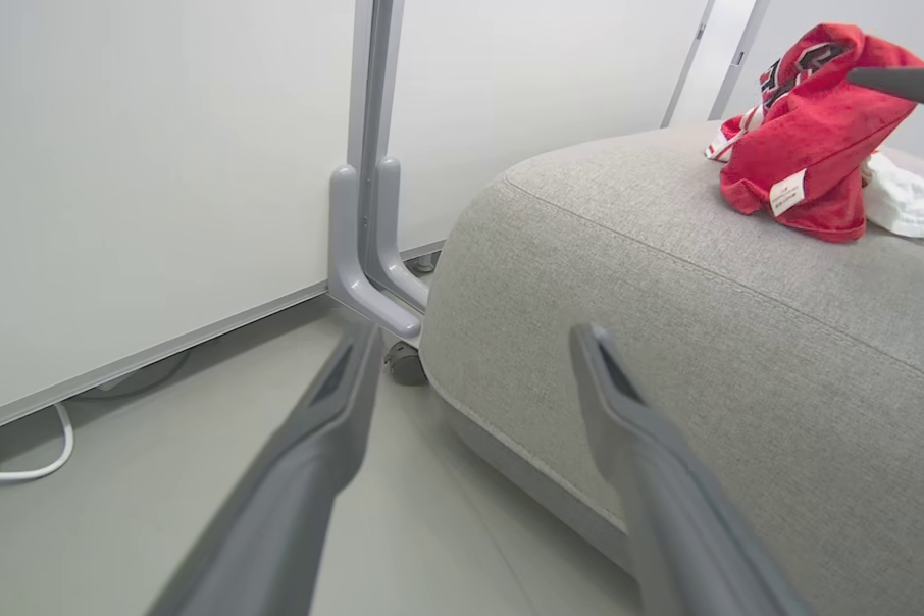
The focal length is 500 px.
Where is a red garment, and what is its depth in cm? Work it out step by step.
Position in the image: (809, 133)
Edges: (775, 219), (852, 24)
Apparent size = √((852 - 775)² + (219 - 24)²) = 210 px
Actual size ≈ 14.5 cm
Distance from the camera = focal length × actual size / apparent size = 500 × 14.5 / 210 = 34.5 cm
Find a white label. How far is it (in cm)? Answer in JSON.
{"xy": [785, 193], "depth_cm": 34.2}
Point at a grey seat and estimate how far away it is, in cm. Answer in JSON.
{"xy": [757, 377], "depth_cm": 30.7}
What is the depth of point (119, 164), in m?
0.420
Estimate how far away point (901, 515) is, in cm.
27.2
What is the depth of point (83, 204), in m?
0.410
